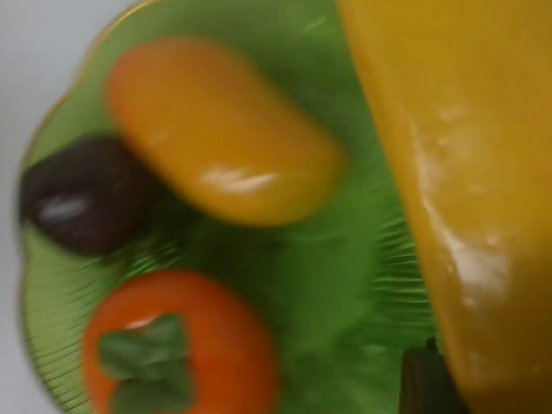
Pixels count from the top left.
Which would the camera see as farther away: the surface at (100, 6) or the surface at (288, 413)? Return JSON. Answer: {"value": "surface at (100, 6)"}
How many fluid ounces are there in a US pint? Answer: 16 fluid ounces
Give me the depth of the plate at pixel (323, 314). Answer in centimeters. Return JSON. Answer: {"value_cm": 30.8}
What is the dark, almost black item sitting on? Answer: It is sitting on a green plate with a wavy edge.
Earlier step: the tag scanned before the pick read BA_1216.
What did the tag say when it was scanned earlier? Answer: The tag read BA_1216.
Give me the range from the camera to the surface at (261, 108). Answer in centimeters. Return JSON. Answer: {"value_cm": 29.2}
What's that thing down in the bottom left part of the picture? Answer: It looks like an orange persimmon with a green leafy top.
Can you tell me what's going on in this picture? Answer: A slightly blurry close-up shows a green plate holding a yellow-orange mango-like fruit, a dark rounded item and an orange fruit with green leaves, with a big glossy yellow object on the right.
